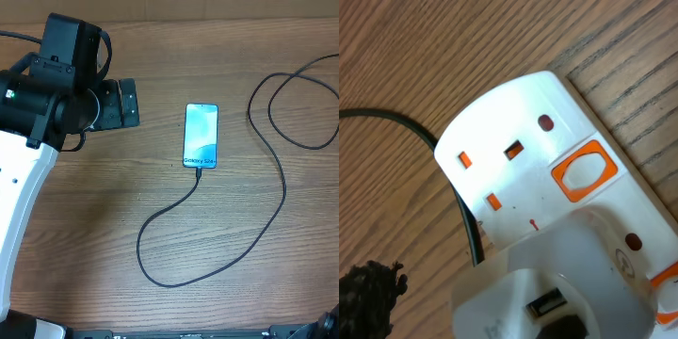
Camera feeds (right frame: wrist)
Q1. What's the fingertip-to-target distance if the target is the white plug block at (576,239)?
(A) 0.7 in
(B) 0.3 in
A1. A

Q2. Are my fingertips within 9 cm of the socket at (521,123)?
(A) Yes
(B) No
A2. A

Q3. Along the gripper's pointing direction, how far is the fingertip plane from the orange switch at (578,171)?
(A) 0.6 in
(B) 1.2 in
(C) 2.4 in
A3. B

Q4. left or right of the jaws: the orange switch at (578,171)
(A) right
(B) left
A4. A

